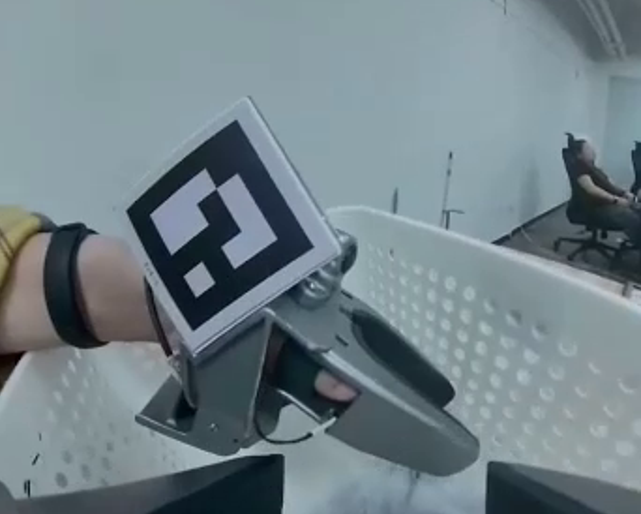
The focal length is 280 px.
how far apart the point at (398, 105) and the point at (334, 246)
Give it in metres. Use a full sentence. The Euclidean distance from the point at (398, 105) to the point at (334, 246) measures 1.48m.
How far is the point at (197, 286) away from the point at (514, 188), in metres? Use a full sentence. The direct distance between the point at (197, 286) and the point at (514, 188) works out to 2.63m.
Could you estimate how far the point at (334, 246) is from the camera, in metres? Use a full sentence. Relative to the camera, the point at (334, 246) sits at a depth of 0.11m.
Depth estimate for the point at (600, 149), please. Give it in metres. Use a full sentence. The distance between the lens and the point at (600, 149) is 2.85m.
